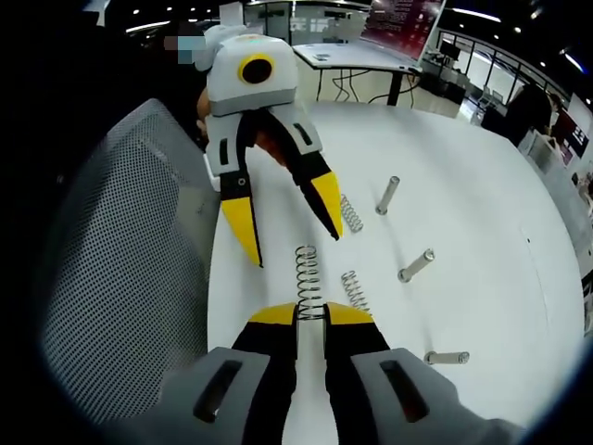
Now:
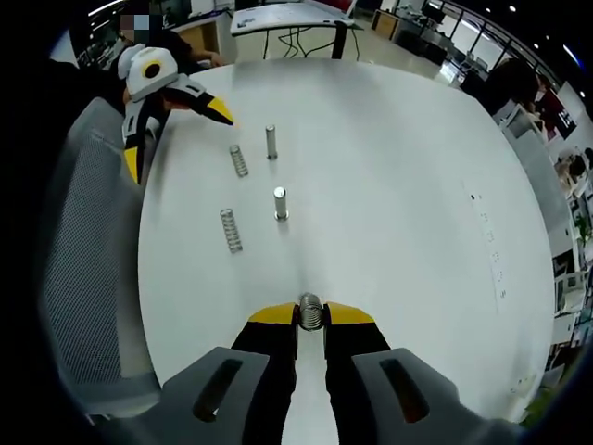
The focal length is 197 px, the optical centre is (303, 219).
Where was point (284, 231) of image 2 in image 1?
[403, 289]
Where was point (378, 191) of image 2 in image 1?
[466, 241]
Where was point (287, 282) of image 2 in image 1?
[410, 340]
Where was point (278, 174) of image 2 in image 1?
[384, 228]
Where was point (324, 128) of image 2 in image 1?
[411, 179]
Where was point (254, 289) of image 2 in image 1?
hidden
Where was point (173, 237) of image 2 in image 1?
[264, 299]
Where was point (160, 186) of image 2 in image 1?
hidden
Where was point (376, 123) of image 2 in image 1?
[447, 174]
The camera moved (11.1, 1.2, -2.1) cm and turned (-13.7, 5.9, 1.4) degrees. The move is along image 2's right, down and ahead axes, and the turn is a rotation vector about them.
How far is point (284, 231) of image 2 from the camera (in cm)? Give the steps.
Match in image 1: (403, 289)
Lens distortion: too large to triangulate
Depth ≈ 22.9 cm
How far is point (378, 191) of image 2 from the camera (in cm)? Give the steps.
Match in image 1: (466, 241)
Lens distortion: too large to triangulate
Depth ≈ 26.1 cm
